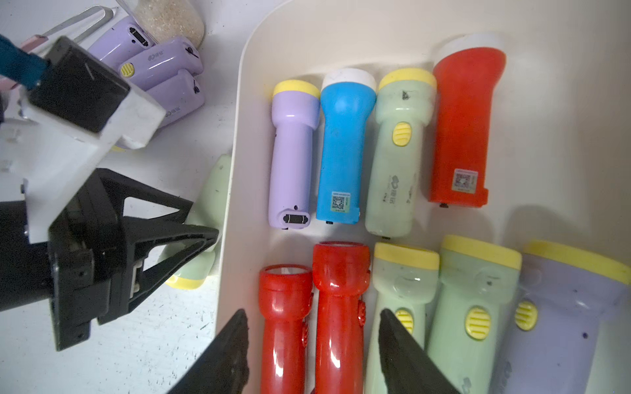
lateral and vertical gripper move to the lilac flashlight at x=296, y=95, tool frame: left: 1.6 cm, up: 7.5 cm
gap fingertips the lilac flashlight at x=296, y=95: 16.1 cm
